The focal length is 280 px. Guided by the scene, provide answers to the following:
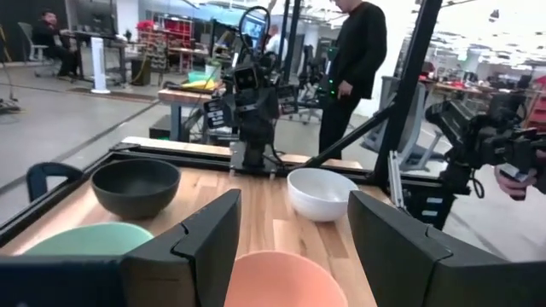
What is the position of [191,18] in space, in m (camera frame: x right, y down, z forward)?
(-1.346, -2.227, 4.430)

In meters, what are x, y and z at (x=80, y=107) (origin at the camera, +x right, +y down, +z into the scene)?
(-2.853, -0.722, 4.015)

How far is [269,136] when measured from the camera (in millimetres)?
728

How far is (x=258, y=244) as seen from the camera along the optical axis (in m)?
0.494

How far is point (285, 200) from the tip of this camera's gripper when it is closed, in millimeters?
550

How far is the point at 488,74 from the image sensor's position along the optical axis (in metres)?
4.044

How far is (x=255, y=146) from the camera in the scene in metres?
0.735

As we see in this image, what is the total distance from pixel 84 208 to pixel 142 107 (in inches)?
168.11

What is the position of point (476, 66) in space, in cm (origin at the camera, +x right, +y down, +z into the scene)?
(299.2, -133.8, 405.4)

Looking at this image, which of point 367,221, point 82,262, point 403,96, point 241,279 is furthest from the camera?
point 403,96

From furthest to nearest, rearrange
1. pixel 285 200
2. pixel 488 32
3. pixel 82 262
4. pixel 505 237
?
pixel 488 32, pixel 505 237, pixel 285 200, pixel 82 262

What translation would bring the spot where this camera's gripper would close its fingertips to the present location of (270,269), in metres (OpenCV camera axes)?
(-0.017, 0.129, 0.252)

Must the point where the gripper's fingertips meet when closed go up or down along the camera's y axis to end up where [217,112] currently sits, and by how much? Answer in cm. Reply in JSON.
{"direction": "up", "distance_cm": 10.6}

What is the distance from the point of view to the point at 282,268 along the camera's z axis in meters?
0.364

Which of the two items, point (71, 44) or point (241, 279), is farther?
point (71, 44)

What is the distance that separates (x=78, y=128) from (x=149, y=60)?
6.549ft

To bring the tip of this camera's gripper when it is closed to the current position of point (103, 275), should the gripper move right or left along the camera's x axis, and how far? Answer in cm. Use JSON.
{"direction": "left", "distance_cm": 3.2}

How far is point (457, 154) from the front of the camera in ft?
2.600

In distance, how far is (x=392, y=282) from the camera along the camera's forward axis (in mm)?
77

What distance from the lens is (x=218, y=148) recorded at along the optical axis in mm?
875

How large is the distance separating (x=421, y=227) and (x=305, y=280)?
313 mm

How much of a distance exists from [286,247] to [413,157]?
2.208 m

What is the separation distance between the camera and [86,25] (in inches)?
166.87

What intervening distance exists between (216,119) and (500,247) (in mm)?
2461

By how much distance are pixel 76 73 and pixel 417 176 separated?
5697mm

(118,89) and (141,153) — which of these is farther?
(118,89)

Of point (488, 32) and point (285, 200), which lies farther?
point (488, 32)
